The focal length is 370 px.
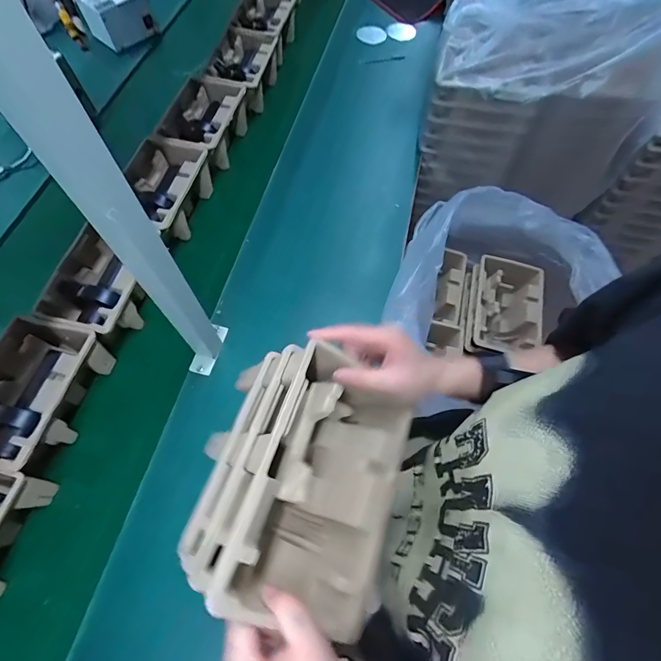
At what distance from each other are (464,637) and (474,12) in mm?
1099

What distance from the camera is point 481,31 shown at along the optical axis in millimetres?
803

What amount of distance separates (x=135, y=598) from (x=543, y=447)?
0.627m

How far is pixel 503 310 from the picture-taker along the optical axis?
899 mm

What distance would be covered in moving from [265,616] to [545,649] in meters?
0.188

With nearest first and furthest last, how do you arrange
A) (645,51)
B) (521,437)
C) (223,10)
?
1. (521,437)
2. (645,51)
3. (223,10)

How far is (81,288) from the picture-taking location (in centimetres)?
64.9

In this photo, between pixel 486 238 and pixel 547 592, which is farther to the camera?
pixel 486 238

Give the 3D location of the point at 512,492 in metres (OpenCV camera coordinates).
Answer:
(0.116, 0.103, 0.238)

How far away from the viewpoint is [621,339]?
0.239 metres

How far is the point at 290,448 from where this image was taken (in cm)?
34.5

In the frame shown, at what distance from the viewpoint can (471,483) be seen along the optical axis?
276 mm

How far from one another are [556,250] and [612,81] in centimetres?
33.5

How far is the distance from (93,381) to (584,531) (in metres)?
0.760

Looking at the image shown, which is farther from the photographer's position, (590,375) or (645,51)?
(645,51)

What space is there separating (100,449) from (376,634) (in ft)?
2.023

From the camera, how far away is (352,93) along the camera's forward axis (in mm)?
1123

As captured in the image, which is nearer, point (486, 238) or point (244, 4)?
point (486, 238)

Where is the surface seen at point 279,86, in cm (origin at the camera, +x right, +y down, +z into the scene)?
(-14.2, -68.4, 104.5)

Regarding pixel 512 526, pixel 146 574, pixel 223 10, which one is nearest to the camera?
pixel 512 526

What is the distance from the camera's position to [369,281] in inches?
50.28

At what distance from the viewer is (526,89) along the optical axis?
76.0 cm

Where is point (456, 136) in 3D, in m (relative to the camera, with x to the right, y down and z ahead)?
(0.285, -0.438, 0.842)
